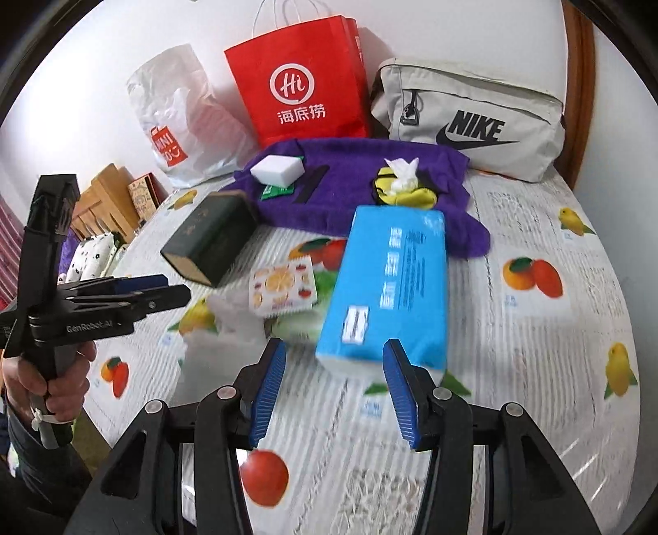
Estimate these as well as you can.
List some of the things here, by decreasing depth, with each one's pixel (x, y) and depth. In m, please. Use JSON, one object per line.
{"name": "purple towel", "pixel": [353, 163], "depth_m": 0.402}
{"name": "black strip", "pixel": [312, 178], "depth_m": 0.394}
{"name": "green packet", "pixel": [270, 191], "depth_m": 0.387}
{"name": "white plastic bag", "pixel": [195, 140], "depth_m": 0.383}
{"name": "white sponge", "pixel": [281, 171], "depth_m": 0.357}
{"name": "white Nike bag", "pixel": [510, 129], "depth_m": 0.274}
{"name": "dark green box", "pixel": [205, 247], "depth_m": 0.264}
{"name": "orange print packet", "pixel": [290, 287], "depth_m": 0.233}
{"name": "green packet", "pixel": [303, 326], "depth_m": 0.210}
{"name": "blue tissue pack", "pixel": [392, 282], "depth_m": 0.180}

